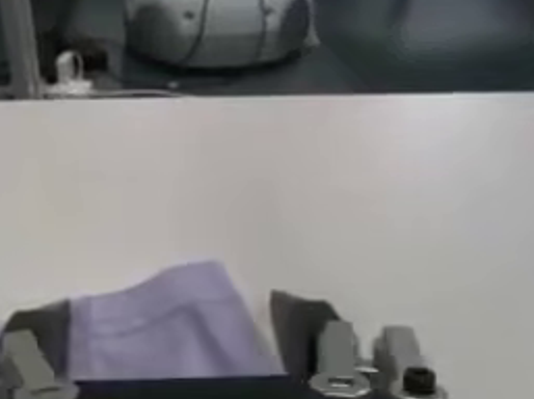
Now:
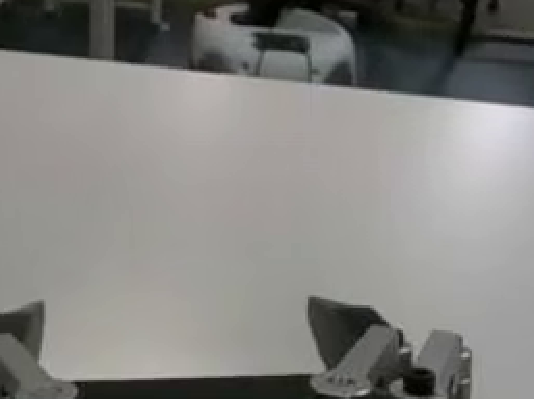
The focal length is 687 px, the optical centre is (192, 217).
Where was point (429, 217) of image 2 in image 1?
out of view
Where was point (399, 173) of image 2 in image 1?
out of view
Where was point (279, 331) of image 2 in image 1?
out of view
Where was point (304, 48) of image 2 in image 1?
out of view
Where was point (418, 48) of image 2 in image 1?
out of view
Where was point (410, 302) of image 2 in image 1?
out of view
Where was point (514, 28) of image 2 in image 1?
out of view
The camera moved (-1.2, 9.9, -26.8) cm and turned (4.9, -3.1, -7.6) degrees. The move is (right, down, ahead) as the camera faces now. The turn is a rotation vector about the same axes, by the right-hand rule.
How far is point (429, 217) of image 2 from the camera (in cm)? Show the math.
Match in image 1: out of view, so can't triangulate
Depth ≈ 44.1 cm
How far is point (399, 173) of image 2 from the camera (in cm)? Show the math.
Match in image 1: out of view, so can't triangulate
Depth ≈ 49.0 cm
